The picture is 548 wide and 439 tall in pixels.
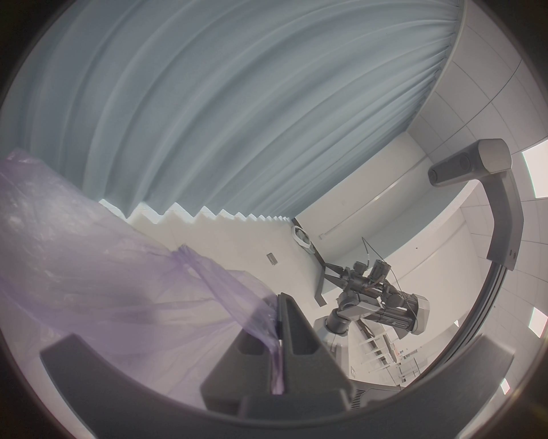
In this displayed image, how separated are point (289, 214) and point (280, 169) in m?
1.261

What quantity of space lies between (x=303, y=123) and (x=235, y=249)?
88.5 centimetres

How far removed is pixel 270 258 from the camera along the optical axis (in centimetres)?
128.4

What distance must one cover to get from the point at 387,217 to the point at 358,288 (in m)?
2.138

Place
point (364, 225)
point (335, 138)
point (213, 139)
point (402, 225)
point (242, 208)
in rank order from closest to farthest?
point (213, 139) → point (335, 138) → point (242, 208) → point (402, 225) → point (364, 225)

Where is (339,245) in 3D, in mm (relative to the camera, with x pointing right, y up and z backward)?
(1064, -412, -2288)

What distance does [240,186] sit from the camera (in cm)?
88.3

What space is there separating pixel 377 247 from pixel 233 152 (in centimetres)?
192.2

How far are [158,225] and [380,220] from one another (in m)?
2.591

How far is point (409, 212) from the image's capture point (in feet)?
5.552

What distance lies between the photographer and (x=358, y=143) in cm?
122.0

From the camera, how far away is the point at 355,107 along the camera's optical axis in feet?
2.303

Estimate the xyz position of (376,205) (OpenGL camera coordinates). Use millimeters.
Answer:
(1554, 222, -1972)

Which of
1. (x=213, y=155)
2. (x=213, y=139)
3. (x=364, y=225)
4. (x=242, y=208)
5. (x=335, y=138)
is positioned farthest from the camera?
(x=364, y=225)

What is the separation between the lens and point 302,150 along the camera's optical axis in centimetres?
89.6

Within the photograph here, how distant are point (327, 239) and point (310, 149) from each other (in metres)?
1.754

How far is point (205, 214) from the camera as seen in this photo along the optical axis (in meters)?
0.948

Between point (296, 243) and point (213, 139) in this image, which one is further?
point (296, 243)

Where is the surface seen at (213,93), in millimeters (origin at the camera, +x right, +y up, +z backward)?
(-199, 415, -367)

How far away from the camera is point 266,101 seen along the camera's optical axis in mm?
502

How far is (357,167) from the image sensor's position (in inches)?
75.71

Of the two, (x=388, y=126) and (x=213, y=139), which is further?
(x=388, y=126)

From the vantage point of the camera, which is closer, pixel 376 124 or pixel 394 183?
pixel 376 124
